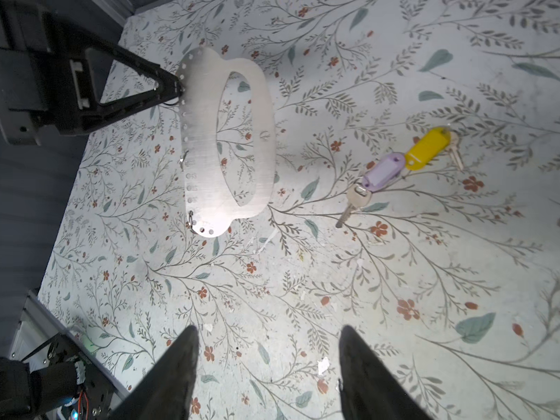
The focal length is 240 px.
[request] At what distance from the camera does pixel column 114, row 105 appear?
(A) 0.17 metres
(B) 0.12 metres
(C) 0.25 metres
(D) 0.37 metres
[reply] (A) 0.17 metres
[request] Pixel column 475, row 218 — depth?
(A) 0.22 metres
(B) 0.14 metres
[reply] (A) 0.22 metres
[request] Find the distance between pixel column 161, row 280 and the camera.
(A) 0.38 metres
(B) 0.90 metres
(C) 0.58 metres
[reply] (A) 0.38 metres
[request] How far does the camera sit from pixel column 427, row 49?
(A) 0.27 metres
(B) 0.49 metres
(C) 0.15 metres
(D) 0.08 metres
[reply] (A) 0.27 metres
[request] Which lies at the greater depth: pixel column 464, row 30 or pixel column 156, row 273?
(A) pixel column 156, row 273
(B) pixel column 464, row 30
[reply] (A) pixel column 156, row 273
